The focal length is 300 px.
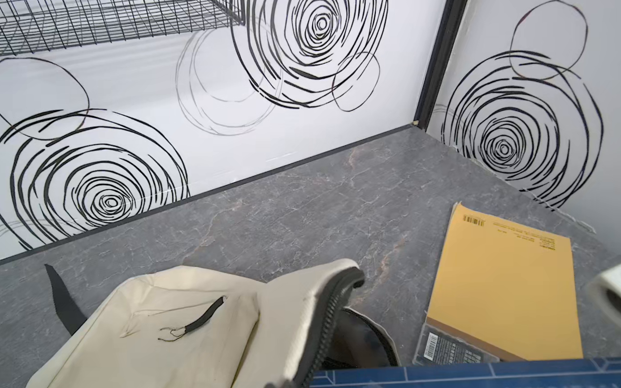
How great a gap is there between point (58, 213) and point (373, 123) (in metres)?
0.703

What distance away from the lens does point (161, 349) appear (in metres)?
0.331

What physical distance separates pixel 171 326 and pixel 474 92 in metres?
0.752

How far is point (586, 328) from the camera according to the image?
16.60 inches

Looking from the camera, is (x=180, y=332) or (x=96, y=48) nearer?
(x=180, y=332)

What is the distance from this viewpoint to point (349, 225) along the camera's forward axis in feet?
1.784

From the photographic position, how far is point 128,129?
0.510 meters

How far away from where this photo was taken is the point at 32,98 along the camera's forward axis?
422mm

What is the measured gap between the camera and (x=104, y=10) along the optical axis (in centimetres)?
40.6

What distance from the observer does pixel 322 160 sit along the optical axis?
0.693 m

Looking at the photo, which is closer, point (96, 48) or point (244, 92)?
point (96, 48)

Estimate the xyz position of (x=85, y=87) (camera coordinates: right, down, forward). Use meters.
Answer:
(-0.350, -0.154, 0.451)

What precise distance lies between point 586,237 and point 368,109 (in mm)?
463

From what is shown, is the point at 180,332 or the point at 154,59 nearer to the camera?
the point at 180,332

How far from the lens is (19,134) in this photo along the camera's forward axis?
43.3cm

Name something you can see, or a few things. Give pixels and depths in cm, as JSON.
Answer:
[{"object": "mustard-yellow book", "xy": [506, 285], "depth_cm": 46.1}, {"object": "small dark packet", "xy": [451, 350], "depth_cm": 37.8}]

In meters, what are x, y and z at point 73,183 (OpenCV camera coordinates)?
(-0.424, -0.017, 0.502)

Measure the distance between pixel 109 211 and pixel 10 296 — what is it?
0.197m
